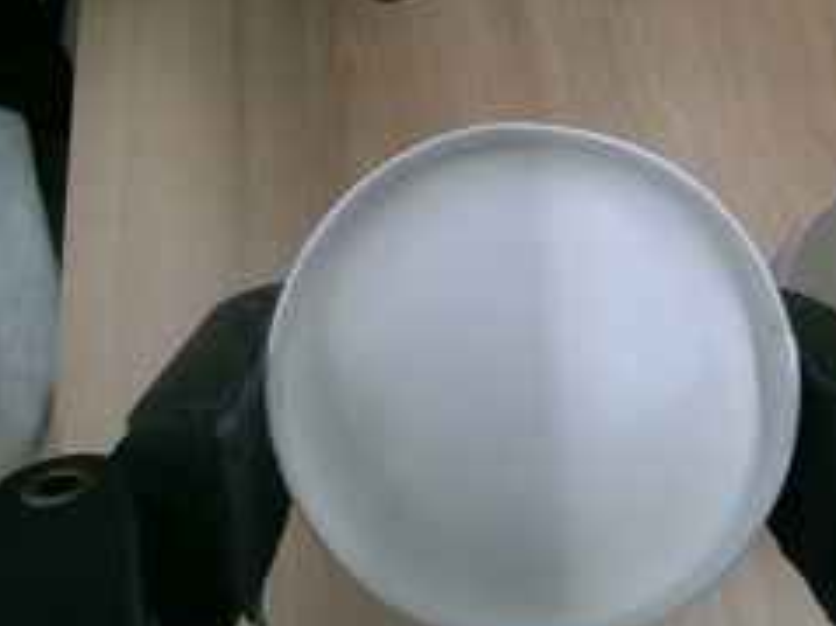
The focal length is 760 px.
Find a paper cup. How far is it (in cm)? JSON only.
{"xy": [533, 372], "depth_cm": 8.3}
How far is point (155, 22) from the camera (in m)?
0.35
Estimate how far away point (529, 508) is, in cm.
8.0
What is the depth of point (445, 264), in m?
0.09
